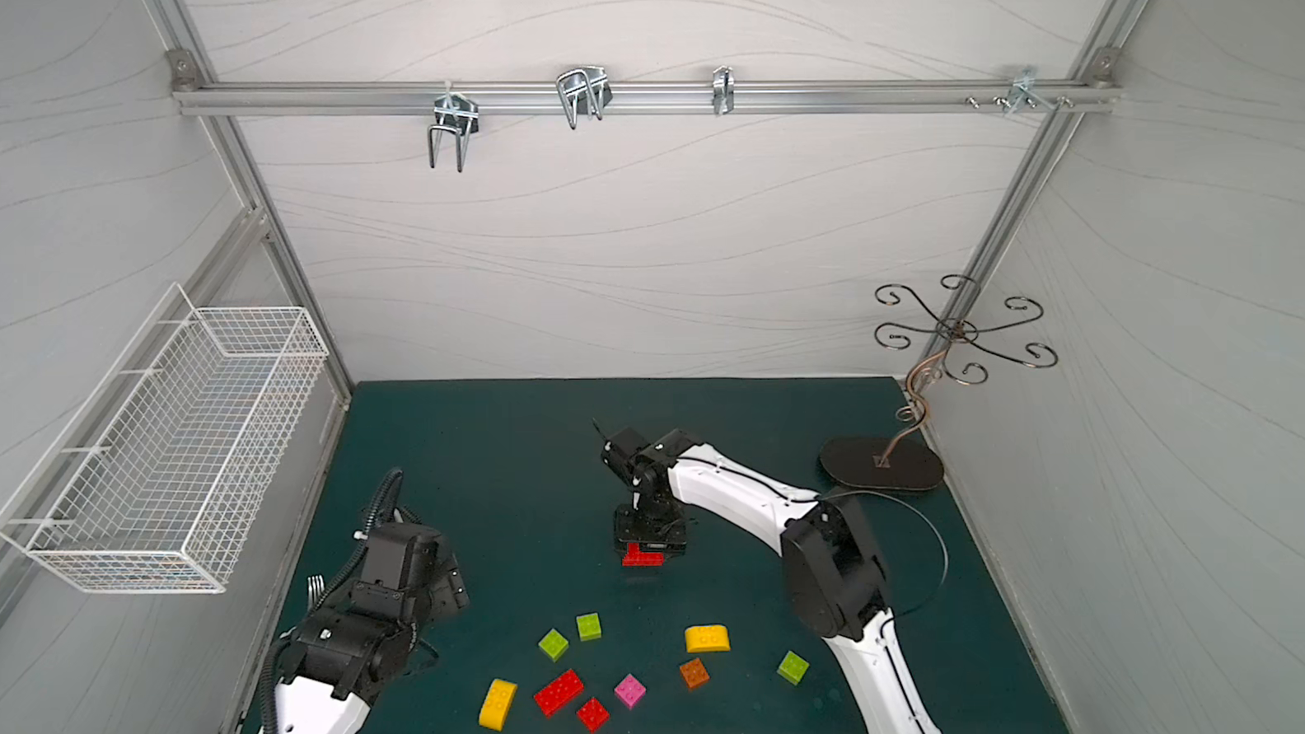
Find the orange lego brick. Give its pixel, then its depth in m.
(694, 672), 0.853 m
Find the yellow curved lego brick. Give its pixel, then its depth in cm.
(699, 638), 88.7 cm
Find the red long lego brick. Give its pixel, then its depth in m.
(555, 697), 0.826 m
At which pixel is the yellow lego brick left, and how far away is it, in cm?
(501, 694), 83.2 cm
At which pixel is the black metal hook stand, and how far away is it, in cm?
(860, 461), 110.0 cm
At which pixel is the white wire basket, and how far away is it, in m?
(161, 474), 0.699 m
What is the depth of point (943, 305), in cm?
114.3
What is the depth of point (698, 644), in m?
0.885
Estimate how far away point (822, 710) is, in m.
0.838
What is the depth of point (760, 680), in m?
0.864
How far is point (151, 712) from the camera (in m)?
0.731
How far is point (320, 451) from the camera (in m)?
1.193
